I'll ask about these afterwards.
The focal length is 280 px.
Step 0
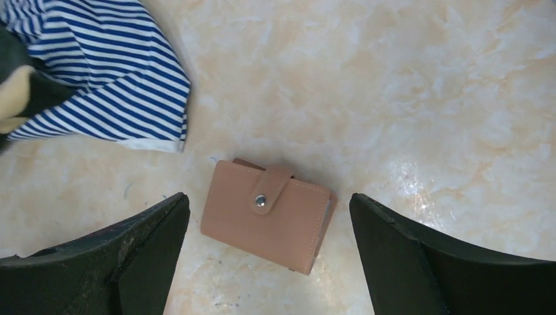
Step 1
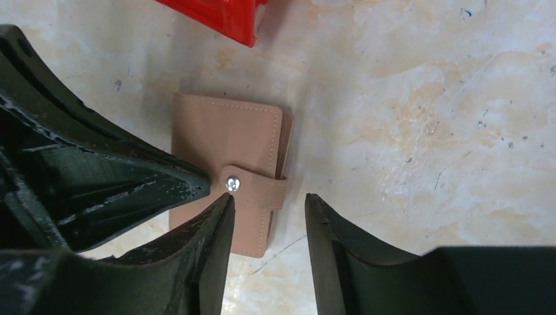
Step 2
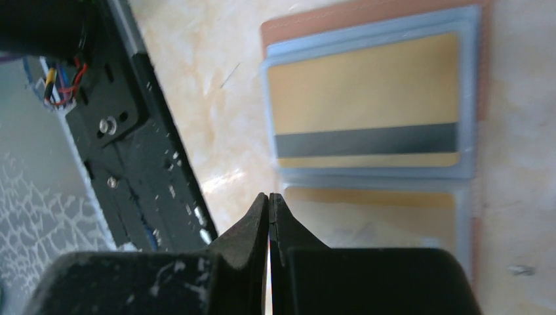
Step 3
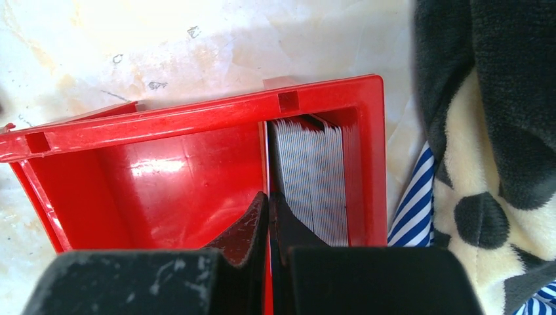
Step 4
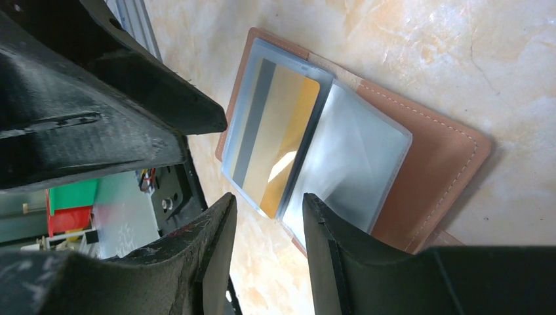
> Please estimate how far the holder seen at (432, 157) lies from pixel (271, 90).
9.2 centimetres
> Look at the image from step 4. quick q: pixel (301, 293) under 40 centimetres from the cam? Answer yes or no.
yes
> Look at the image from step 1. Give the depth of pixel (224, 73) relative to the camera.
18.5 centimetres
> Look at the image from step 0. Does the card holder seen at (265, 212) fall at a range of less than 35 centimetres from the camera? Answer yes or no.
yes
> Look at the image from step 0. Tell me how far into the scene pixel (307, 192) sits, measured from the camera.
23.8 centimetres
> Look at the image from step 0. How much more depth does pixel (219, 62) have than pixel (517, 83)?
6.3 centimetres
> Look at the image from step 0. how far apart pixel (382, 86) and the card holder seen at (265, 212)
14.9 centimetres
